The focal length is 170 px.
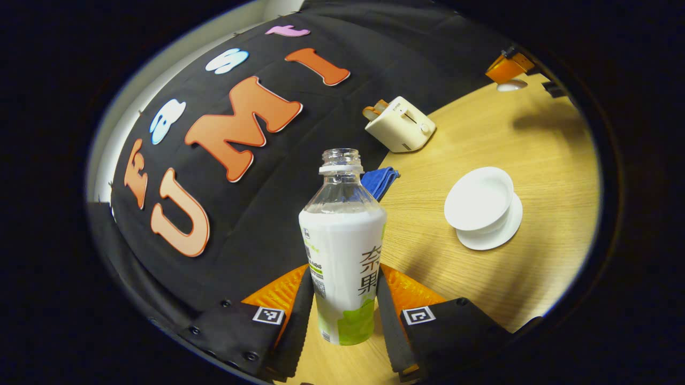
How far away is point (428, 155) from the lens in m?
0.42

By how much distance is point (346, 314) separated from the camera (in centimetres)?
10.2

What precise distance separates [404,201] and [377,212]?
31.0 cm

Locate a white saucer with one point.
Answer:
(494,235)

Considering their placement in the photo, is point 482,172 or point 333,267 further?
point 482,172

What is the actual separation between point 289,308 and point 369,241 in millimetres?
66

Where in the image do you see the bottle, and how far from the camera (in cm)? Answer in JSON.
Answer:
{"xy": [342, 251], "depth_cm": 9.3}

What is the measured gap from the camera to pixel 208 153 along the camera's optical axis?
47.9cm

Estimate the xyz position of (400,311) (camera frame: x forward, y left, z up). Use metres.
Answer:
(0.067, -0.030, -0.070)

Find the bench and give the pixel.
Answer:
[535,150]

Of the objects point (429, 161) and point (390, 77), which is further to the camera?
point (390, 77)

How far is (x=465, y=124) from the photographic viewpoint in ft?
1.10

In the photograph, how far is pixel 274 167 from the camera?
569mm

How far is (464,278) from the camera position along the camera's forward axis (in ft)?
0.46

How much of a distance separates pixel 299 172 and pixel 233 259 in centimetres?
46.5

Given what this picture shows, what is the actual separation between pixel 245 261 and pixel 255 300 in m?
0.61

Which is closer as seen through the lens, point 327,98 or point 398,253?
point 398,253

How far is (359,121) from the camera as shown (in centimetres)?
66.8

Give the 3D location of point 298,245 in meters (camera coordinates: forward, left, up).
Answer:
(0.610, 0.169, -0.214)

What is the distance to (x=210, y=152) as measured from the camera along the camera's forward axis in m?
0.48
